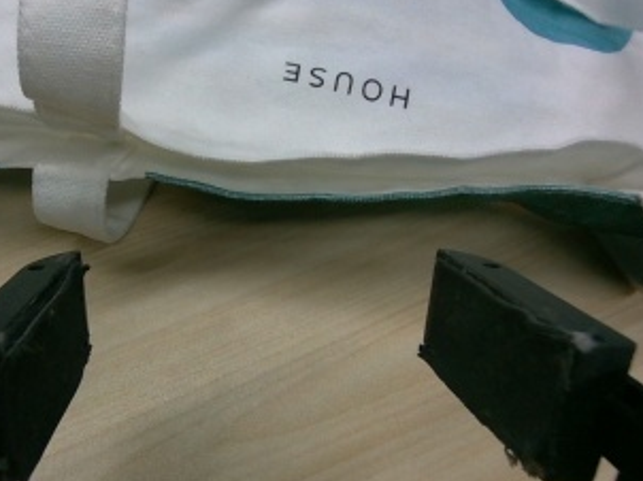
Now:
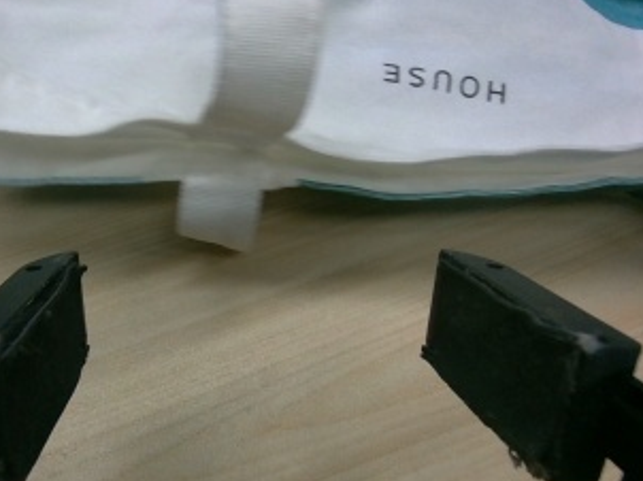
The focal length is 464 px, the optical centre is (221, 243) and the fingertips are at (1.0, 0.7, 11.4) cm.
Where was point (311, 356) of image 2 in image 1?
[264, 364]
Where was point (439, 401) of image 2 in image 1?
[392, 404]
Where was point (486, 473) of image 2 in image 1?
[439, 476]
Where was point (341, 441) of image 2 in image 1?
[296, 450]
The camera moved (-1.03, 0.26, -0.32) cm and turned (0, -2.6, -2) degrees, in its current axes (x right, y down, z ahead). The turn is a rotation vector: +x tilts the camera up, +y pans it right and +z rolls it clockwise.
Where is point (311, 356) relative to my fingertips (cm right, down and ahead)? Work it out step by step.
Match in image 1: (264, 364)
Lens distortion: small
Without the rotation = (264, 364) rotated by (0, 2.6, 2) degrees = (281, 366)
Shift in x = 281 - 311 = -30 px
Pixels from centre = 281 - 221 = 60 px
Depth = (focal length * move right - pixels from centre * move ahead) / shift = (464 * (-1.03) - 60 * (-0.32)) / (-30) = (-477.92 - (-19.2)) / (-30) = -458.72 / (-30) = 15.3 cm
Right of the camera = (x - centre x) * depth / focal length = (311 - 221) * 15.3 / 464 = 3.0 cm
Down from the camera = (y - centre y) * depth / focal length = (356 - 243) * 15.3 / 464 = 3.7 cm
Offset = (right, down, depth) - fingertips = (3.0, 3.7, 15.3) - (1.0, 0.7, 11.4) = (2.0, 3.0, 3.9) cm
Between the fingers? no
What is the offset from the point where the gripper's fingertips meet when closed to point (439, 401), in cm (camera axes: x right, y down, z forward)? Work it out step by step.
Match in image 1: (392, 404)
Lens distortion: small
Without the rotation = (392, 404) rotated by (0, 2.6, 2) degrees = (410, 413)
Shift in x = 410 - 439 = -29 px
Pixels from centre = 410 - 221 = 189 px
Depth = (focal length * move right - pixels from centre * move ahead) / shift = (464 * (-1.03) - 189 * (-0.32)) / (-29) = (-477.92 - (-60.48)) / (-29) = -417.44 / (-29) = 14.4 cm
Right of the camera = (x - centre x) * depth / focal length = (439 - 221) * 14.4 / 464 = 6.8 cm
Down from the camera = (y - centre y) * depth / focal length = (401 - 243) * 14.4 / 464 = 4.9 cm
Offset = (right, down, depth) - fingertips = (6.8, 4.9, 14.4) - (1.0, 0.7, 11.4) = (5.8, 4.2, 3.0) cm
Between the fingers? no
